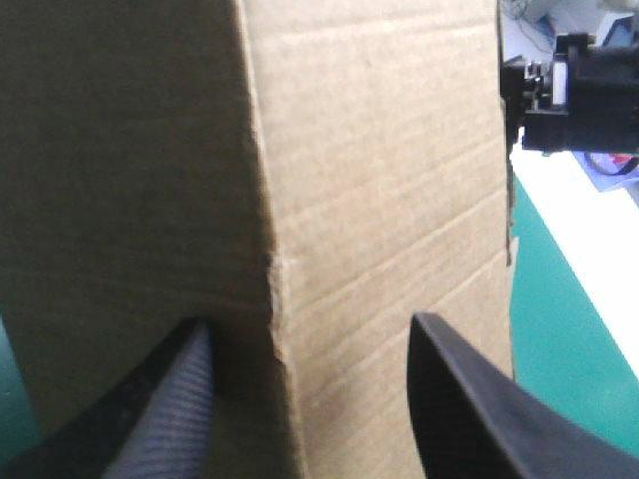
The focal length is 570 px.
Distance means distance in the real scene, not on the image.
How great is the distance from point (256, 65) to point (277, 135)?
0.013m

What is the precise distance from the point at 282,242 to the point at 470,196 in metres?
0.096

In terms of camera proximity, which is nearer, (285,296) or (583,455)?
(583,455)

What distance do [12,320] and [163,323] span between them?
66 millimetres

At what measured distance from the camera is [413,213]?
15.3 centimetres

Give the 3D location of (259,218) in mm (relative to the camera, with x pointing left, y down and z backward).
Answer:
(11, -4, -104)

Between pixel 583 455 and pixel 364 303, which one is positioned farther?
pixel 364 303

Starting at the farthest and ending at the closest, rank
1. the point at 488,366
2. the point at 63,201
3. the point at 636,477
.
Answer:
the point at 63,201, the point at 488,366, the point at 636,477

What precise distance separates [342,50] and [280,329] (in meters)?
0.060

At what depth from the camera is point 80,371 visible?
15.3 centimetres

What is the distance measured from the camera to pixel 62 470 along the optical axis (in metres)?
0.067

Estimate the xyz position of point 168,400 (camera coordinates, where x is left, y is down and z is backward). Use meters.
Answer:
(0.023, 0.024, -0.088)

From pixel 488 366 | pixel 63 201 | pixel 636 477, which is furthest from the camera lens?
pixel 63 201

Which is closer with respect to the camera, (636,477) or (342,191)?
(636,477)

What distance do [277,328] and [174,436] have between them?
0.028 metres

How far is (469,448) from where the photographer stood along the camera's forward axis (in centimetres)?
8.5

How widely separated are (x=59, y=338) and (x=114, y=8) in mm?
91

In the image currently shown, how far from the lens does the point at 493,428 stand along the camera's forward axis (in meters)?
0.078

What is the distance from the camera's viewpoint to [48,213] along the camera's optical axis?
13.8 cm

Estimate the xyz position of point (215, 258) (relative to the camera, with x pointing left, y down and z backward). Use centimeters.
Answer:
(2.1, 0.4, -11.2)

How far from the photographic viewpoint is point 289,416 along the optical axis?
4.63 inches

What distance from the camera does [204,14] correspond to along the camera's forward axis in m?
0.096

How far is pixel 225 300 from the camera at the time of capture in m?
0.115
